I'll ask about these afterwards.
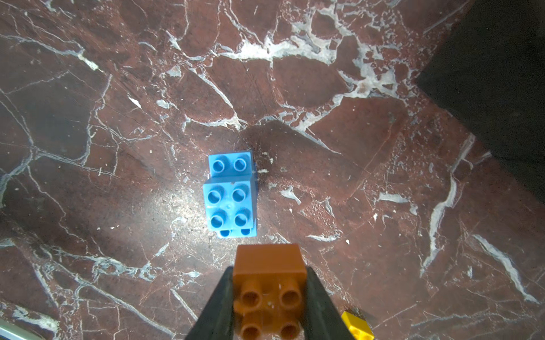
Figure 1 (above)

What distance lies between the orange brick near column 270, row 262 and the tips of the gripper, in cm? 1.6
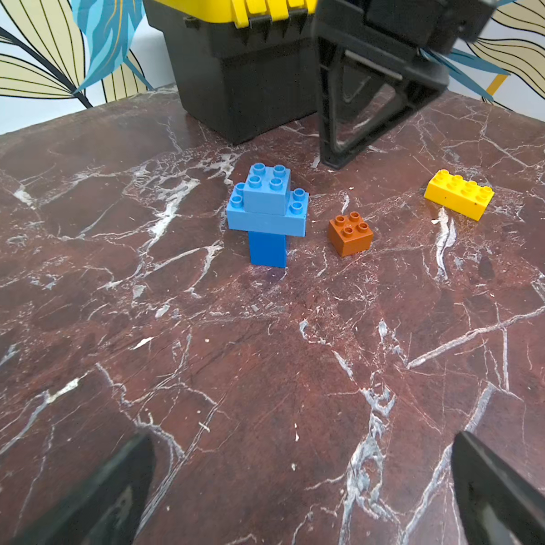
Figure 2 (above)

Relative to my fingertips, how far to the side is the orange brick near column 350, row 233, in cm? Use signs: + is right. +4.7
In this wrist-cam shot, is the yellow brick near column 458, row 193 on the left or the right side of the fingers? right
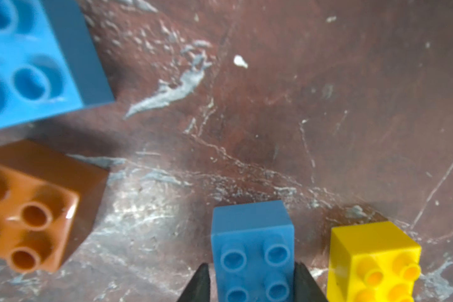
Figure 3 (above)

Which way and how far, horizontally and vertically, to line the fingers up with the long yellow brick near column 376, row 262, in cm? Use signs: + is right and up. +5.3, +0.8
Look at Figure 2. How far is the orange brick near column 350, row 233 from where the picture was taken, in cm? 28.2
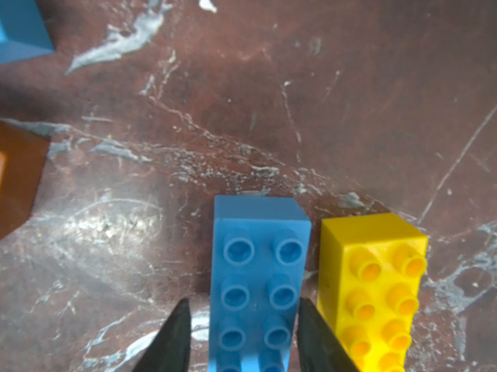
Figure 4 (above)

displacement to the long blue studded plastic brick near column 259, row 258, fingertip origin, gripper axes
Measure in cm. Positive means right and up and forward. +0.5, +2.6, -0.1
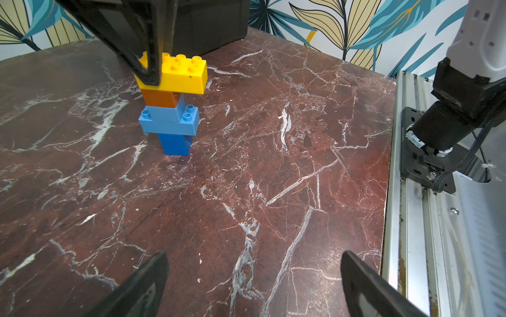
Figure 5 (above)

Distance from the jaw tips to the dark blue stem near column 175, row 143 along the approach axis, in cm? 15.8
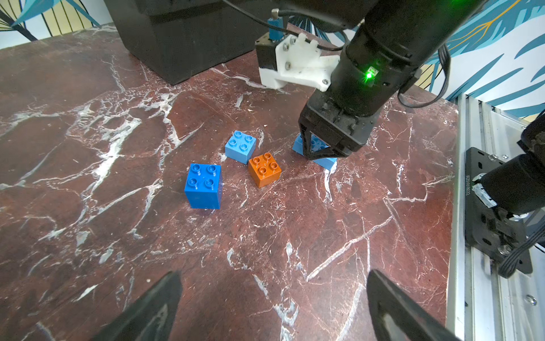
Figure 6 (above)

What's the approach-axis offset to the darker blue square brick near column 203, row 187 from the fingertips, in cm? 10.3
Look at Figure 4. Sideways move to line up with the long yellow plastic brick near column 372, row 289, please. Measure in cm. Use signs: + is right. +4.7
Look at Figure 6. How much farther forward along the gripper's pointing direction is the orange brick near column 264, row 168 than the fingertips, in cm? 15.0
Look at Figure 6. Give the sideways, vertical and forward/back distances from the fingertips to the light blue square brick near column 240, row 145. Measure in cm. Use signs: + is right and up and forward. -4.1, +0.0, +17.5
